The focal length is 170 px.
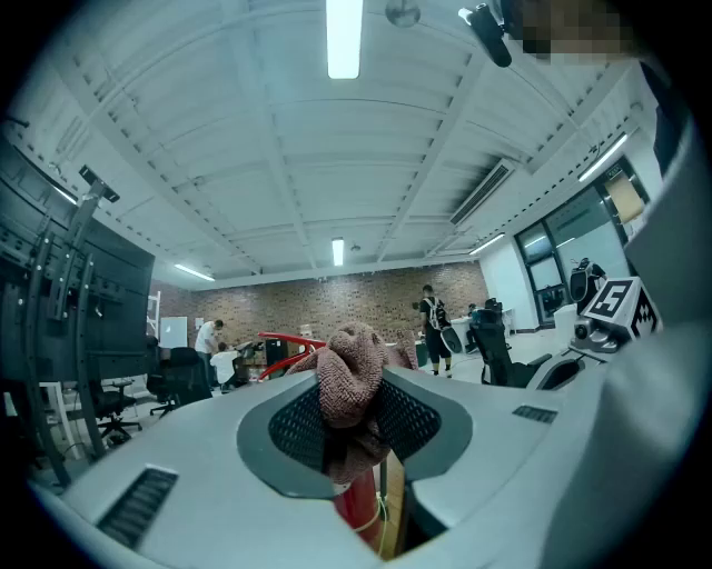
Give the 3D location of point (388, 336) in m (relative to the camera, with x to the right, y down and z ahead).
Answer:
(0.931, 1.436, 3.972)

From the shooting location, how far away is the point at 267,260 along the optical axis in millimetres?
3910

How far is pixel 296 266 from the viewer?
14.143 feet

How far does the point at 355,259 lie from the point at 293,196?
2638 mm

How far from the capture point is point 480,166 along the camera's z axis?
1755mm

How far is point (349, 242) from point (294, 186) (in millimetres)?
1951

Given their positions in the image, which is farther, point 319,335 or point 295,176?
point 319,335

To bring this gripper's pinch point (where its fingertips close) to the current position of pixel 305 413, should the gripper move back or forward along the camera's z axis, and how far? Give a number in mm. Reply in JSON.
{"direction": "back", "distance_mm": 44}

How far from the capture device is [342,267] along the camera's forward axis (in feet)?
14.543

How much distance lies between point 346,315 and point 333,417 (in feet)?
13.348

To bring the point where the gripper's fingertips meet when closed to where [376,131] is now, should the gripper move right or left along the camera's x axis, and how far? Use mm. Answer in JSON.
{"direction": "right", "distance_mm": 249}

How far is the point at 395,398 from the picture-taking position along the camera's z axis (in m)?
0.071

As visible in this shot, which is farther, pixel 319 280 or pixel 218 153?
pixel 319 280

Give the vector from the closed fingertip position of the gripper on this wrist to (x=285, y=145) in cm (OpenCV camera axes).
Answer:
(-67.1, -140.4, 126.3)

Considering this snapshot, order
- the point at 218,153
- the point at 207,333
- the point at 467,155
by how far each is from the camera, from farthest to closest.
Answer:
the point at 207,333 > the point at 467,155 > the point at 218,153

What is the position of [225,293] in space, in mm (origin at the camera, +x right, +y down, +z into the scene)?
(-3366, 424, 3888)

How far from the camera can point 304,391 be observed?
67mm

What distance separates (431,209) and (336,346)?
3.311m

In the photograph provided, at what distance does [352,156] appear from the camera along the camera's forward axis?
1.646 metres

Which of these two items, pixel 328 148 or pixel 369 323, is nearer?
pixel 328 148

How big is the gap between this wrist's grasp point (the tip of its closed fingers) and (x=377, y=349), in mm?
24

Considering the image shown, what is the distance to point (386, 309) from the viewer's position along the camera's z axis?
4.195 meters

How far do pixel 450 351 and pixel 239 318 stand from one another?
4.680m

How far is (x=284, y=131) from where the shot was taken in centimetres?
122.8

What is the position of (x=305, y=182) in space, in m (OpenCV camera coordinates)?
(-0.584, -1.225, 1.948)

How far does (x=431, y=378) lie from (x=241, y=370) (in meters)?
4.464

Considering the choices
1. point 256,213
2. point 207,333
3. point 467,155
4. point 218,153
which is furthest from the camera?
point 207,333
